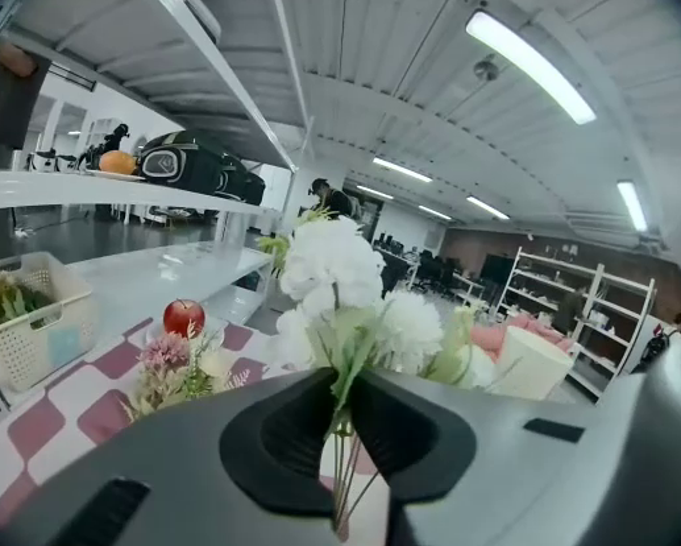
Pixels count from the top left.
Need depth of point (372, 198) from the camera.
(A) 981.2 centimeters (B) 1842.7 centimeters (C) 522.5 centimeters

C

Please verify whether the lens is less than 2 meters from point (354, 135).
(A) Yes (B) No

B

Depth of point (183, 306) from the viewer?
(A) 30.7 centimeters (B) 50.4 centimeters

A

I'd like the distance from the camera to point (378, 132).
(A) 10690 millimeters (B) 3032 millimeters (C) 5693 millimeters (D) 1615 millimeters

B

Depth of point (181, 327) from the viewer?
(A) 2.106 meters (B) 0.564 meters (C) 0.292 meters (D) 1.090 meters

C

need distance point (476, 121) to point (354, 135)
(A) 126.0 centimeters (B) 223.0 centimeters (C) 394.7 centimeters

B

